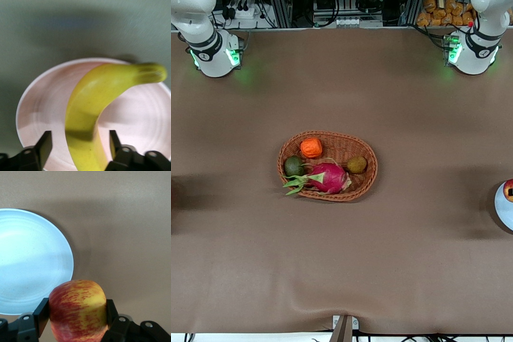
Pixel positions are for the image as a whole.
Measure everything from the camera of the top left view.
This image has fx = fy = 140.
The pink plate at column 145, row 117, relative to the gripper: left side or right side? My answer: right.
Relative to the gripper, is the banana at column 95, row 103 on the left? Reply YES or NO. NO
